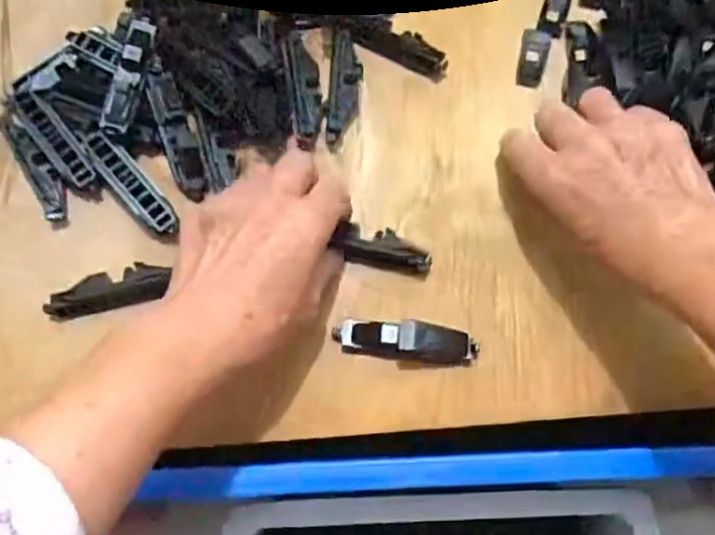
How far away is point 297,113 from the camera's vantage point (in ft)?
1.39

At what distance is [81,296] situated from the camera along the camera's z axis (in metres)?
0.38

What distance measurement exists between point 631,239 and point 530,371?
106 mm

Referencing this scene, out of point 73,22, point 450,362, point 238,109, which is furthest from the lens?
point 73,22

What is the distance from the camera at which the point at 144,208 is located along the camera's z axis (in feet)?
1.31

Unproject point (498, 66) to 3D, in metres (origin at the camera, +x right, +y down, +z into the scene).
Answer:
(0.095, -0.135, 0.441)

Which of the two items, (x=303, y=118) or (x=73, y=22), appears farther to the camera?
(x=73, y=22)

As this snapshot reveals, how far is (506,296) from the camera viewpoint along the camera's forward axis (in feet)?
1.31

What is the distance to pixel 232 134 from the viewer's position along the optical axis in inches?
16.44

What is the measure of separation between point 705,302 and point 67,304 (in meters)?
0.33

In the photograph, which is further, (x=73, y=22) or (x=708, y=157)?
(x=73, y=22)

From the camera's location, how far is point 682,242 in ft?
0.99

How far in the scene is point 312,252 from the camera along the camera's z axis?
332 mm

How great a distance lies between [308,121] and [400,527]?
30.6 cm

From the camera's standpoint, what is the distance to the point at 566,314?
0.39m

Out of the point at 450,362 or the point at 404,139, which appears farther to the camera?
the point at 404,139

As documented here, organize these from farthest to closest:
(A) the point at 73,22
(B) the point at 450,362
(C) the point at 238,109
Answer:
(A) the point at 73,22
(C) the point at 238,109
(B) the point at 450,362

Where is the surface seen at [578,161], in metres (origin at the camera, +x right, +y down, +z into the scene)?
(0.115, -0.055, 0.343)

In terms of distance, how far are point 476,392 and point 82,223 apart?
0.867ft

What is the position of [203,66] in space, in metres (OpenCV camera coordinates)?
(-0.098, -0.127, 0.417)

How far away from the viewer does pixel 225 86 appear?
41.8 centimetres

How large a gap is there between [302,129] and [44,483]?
26.0cm

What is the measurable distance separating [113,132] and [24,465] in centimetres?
22.9
